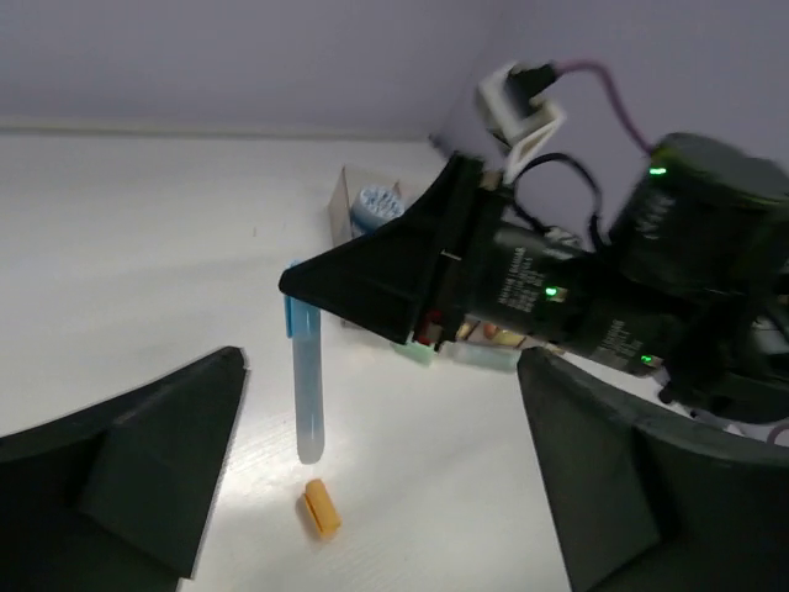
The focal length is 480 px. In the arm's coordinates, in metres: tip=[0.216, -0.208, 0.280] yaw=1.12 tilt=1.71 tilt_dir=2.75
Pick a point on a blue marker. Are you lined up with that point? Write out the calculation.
Blue marker: at (302, 317)
Where the gripper would land if it went straight down: below the picture
Error right in the picture ≈ -0.013 m
Error up in the picture ≈ 0.103 m
Picture right, in the arm's axes = (cos(yaw), sin(yaw)) = (cos(1.12), sin(1.12)) = (0.436, 0.900)
Picture up, in the arm's axes = (-sin(yaw), cos(yaw)) = (-0.900, 0.436)
Move = error right × picture right + error up × picture up = -0.013 × (0.436, 0.900) + 0.103 × (-0.900, 0.436) = (-0.098, 0.033) m
Goal = tip + move = (0.216, -0.208) + (-0.098, 0.033) = (0.118, -0.175) m
Distance to move = √((-0.098)² + 0.033²) = 0.103 m
Lined up (within 0.02 m)? 0.103 ≥ 0.02, so no
